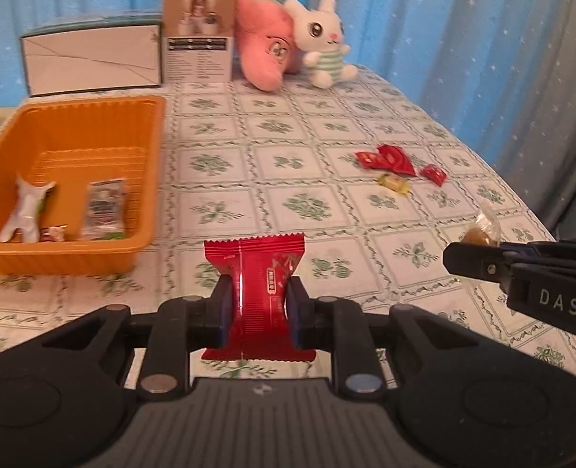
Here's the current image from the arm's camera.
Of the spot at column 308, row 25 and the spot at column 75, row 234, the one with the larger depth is the spot at column 308, row 25.
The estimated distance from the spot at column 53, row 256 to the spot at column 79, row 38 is 46 centimetres.
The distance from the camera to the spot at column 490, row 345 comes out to 7 centimetres.
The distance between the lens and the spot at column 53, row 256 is 23 centimetres.
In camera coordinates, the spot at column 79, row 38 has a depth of 46 centimetres.
